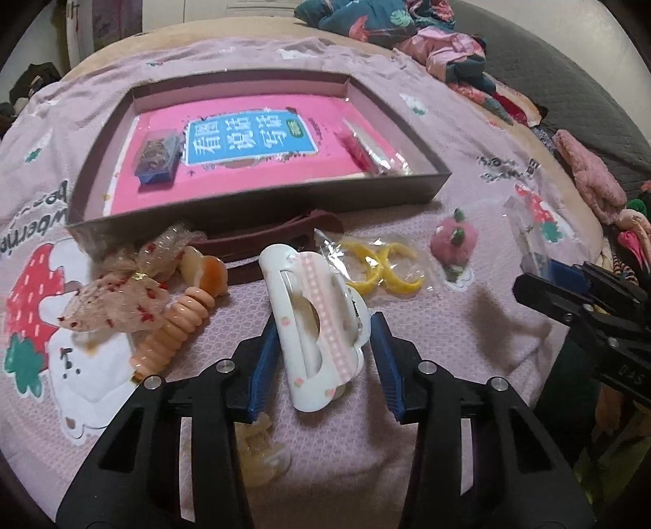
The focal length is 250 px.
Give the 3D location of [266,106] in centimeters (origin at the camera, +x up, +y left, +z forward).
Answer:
(18.2, 7.0, 25.2)

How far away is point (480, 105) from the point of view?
0.63 m

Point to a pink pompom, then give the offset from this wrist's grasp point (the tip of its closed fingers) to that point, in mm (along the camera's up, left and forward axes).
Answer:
(454, 240), offset (49, -97, 41)

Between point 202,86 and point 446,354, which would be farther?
point 202,86

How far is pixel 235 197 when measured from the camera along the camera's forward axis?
13.0 centimetres

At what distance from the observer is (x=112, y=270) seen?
109mm

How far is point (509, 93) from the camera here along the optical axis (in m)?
0.84

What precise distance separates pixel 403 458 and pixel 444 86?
2.431ft

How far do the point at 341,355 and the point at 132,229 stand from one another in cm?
13.2

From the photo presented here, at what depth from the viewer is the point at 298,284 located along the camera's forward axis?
10.9 centimetres

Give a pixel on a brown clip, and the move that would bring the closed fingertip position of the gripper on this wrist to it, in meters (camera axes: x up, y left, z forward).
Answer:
(277,236), offset (0.048, 0.027, 0.009)

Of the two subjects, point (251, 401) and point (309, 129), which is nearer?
point (251, 401)

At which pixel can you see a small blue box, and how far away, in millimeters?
(157, 157), 152 millimeters

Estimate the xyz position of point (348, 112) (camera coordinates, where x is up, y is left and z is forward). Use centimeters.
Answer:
(19.4, -3.1, 28.9)

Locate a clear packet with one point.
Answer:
[372, 149]

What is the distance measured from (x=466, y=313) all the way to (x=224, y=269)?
16.7 centimetres

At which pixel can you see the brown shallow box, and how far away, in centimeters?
(252, 204), 13.8 centimeters

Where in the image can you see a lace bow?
(122, 285)

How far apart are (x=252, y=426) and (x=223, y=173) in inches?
6.97

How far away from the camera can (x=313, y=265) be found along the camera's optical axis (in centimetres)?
11.4

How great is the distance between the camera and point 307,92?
0.29 metres

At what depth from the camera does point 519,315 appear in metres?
0.17

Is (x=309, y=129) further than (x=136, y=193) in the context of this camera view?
Yes
